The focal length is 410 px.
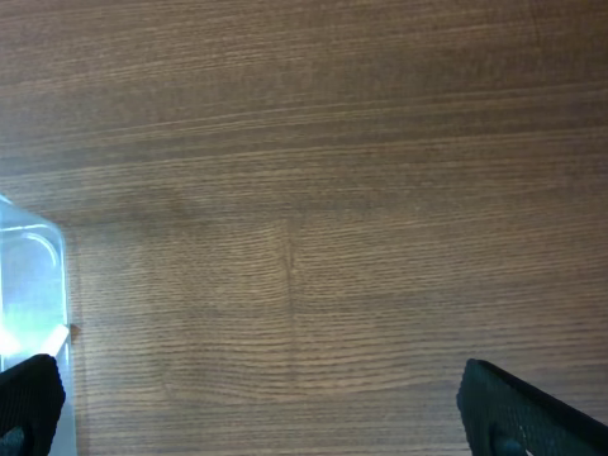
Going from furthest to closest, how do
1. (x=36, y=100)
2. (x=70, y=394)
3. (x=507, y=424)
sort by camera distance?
(x=36, y=100) → (x=70, y=394) → (x=507, y=424)

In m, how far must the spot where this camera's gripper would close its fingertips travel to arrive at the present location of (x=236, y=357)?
0.144

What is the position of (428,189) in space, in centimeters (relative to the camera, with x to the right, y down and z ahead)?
(7.3, -2.3, 25.2)

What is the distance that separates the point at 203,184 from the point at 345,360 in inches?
5.21

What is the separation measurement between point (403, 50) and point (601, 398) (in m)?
0.226

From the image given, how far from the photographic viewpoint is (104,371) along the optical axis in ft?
0.741

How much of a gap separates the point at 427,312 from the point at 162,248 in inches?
6.20

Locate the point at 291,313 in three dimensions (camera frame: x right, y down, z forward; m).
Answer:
(-0.007, 0.049, 0.236)

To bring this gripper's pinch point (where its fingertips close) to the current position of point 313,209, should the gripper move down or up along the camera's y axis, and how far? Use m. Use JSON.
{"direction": "up", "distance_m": 0.045}

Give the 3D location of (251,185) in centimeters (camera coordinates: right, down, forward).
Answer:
(-3.2, -2.6, 24.9)

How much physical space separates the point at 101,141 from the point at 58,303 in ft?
0.343

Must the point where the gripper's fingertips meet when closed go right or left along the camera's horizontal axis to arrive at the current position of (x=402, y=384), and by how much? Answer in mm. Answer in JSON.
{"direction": "right", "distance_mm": 64}

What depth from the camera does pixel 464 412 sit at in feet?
0.322

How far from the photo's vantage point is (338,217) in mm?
247

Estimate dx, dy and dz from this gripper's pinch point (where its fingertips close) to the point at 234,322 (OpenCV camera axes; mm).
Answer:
(-29, 20, 139)

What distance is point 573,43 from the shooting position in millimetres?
272

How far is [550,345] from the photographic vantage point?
0.780 ft

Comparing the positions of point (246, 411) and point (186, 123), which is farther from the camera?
point (186, 123)

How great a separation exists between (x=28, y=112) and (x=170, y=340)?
7.04 inches

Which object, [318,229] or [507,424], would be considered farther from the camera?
[318,229]

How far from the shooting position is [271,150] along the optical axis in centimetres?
25.3

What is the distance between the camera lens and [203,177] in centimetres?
24.9

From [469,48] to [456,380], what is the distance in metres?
0.201

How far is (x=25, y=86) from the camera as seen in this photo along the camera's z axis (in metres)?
0.257

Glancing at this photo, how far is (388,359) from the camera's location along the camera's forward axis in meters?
0.233

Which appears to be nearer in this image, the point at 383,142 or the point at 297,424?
the point at 297,424

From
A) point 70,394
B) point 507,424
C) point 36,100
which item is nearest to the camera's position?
point 507,424
